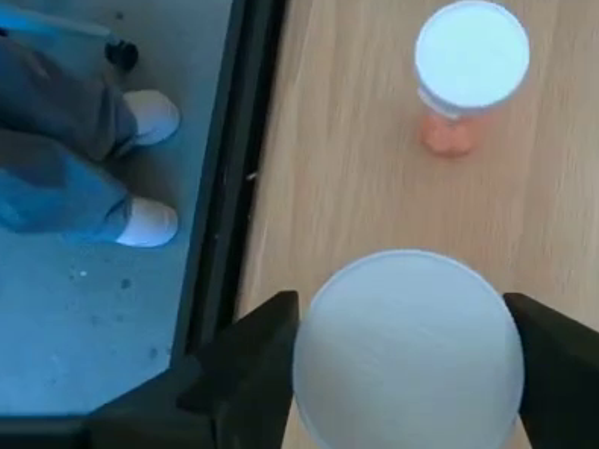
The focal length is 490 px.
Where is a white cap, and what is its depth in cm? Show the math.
Location: (472, 55)
Edge pixels: (415, 66), (528, 44)
Apparent span = √((528 − 415)² + (66 − 44)²) = 115 px
Real span ≈ 2.6 cm
Distance = focal length × real span / apparent span = 490 × 2.6 / 115 = 11.1 cm
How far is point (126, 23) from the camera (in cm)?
111.5
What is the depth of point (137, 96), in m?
1.01
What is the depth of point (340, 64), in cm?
17.8
